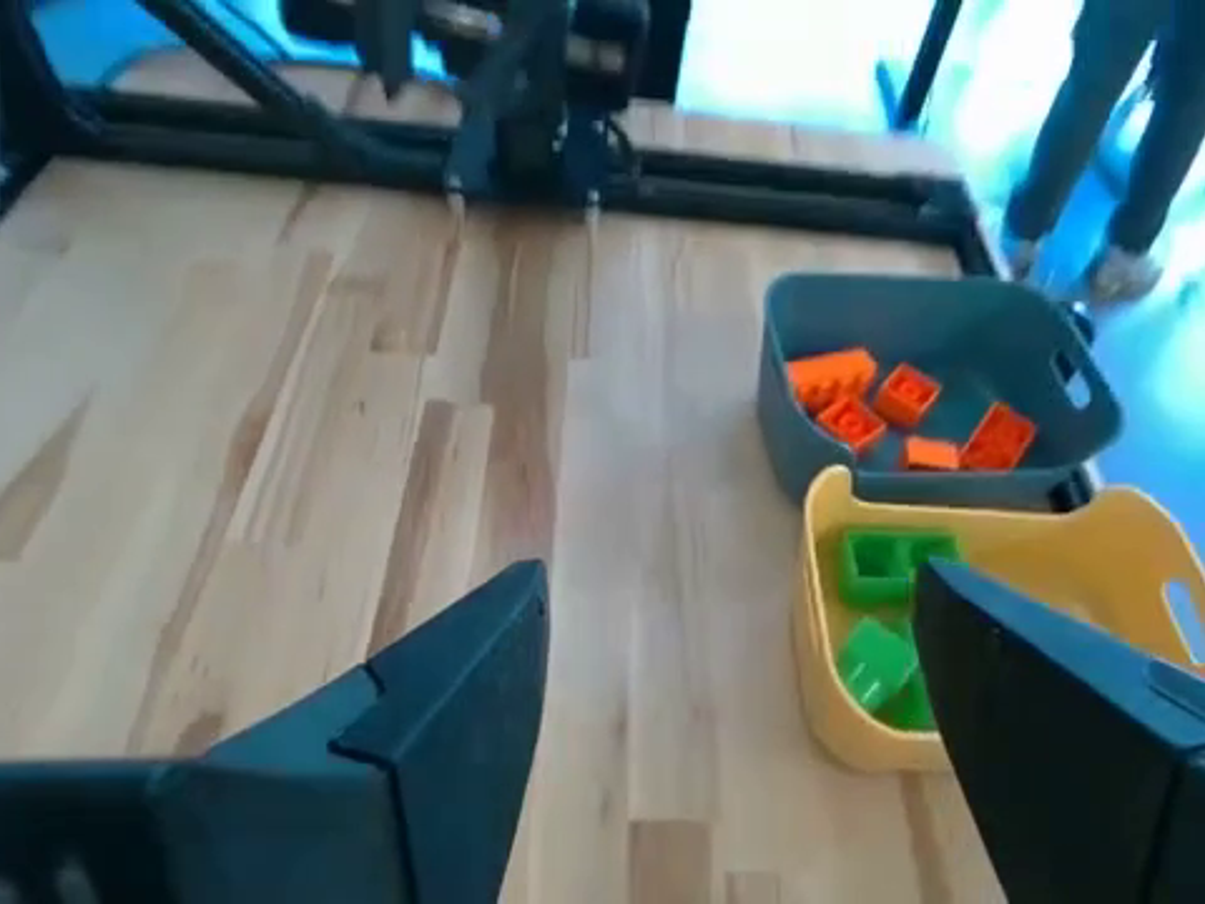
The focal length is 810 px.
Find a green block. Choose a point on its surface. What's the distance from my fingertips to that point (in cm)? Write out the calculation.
Where the fingertips would meet: pixel (741, 595), depth ≈ 10.9 cm
Green block: pixel (874, 654), depth ≈ 40.5 cm
Ahead = object depth − fingertip depth = 40.5 − 10.9 = 29.6 cm
Right of the fingertips ≈ 9.5 cm
Down from the fingertips ≈ 8.0 cm
Distance = √(ahead² + right² + down²) = √(29.6² + 9.5² + 8.0²) = 32.1 cm
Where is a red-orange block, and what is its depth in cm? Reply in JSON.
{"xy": [852, 415], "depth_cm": 53.2}
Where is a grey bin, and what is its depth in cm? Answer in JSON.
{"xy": [975, 330], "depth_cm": 56.2}
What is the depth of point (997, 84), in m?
3.08
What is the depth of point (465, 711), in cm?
7.3
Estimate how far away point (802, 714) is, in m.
0.42
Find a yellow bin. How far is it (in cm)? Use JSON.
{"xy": [1090, 561], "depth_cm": 45.8}
